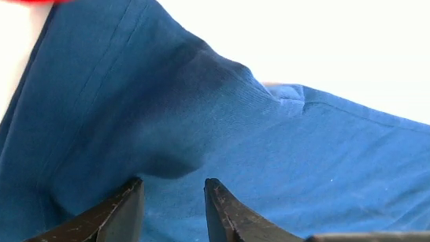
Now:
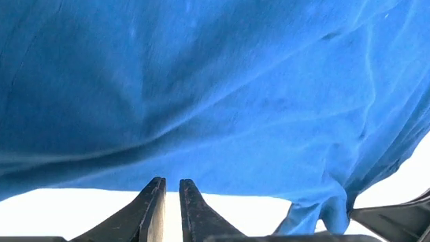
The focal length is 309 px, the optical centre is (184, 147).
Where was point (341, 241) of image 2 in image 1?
on the gripper
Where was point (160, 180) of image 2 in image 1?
moved
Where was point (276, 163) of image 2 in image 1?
out of view
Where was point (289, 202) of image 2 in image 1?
out of view
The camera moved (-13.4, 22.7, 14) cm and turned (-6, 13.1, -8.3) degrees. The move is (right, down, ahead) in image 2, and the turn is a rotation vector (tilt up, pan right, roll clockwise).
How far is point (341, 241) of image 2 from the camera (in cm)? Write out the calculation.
Same point in image 1: it moves with the camera, so can't triangulate
Depth by eye ≈ 3.3 cm
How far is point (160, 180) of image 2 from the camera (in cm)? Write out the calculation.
Same point in image 1: it moved, so can't triangulate
Depth by eye ≈ 16.1 cm
